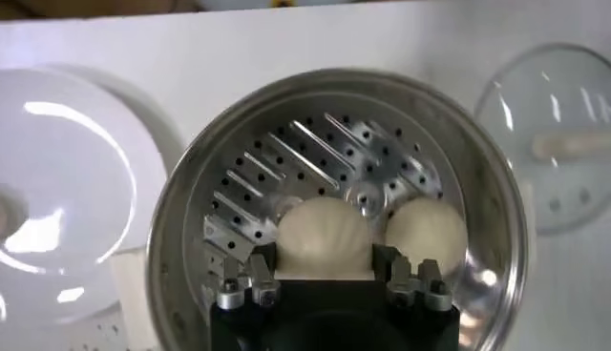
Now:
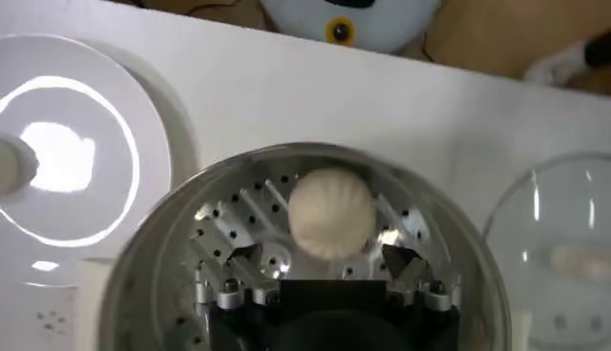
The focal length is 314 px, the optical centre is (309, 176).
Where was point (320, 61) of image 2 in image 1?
[277, 26]
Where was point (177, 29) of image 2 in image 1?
[130, 30]
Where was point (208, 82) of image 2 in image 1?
[176, 74]
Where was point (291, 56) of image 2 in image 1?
[248, 28]
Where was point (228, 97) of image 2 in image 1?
[200, 84]
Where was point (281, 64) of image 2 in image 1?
[241, 38]
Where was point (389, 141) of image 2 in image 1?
hidden
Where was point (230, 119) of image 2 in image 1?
[208, 104]
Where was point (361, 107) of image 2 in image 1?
[327, 59]
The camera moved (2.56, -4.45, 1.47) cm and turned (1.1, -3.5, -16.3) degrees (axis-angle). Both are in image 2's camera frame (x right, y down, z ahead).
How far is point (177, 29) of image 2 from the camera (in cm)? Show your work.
In image 1: (130, 30)
Lens distortion: small
Without the rotation = (130, 30) rotated by (-1.1, 3.5, 16.3) degrees = (201, 1)
Parallax in y = 1 − 29 = -28 px
Pixels from centre = 1 − 176 = -175 px
Depth = (focal length × move down − pixels from centre × move ahead) ÷ parallax = (314 × (-4.45) − (-175) × 1.47) ÷ (-28) = (-1397.3 − (-257.25)) ÷ (-28) = -1140.05 ÷ (-28) = 40.7 cm
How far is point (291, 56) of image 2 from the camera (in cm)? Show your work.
In image 1: (248, 28)
Lens distortion: small
Without the rotation = (248, 28) rotated by (-1.1, 3.5, 16.3) degrees = (310, 28)
Parallax in y = 28 − 56 = -28 px
Pixels from centre = 28 − 176 = -148 px
Depth = (focal length × move down − pixels from centre × move ahead) ÷ parallax = (314 × (-4.45) − (-148) × 1.47) ÷ (-28) = (-1397.3 − (-217.56)) ÷ (-28) = -1179.74 ÷ (-28) = 42.1 cm
